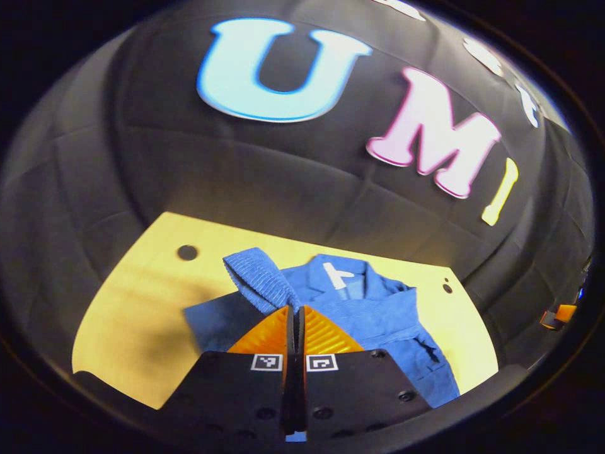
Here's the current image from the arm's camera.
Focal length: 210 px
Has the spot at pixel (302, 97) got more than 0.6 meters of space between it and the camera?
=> no
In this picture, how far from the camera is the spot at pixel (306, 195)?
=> The photo places the spot at pixel (306, 195) at a depth of 0.488 meters.
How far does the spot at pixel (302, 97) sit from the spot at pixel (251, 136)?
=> Straight-line distance, the spot at pixel (251, 136) to the spot at pixel (302, 97): 0.143 meters.
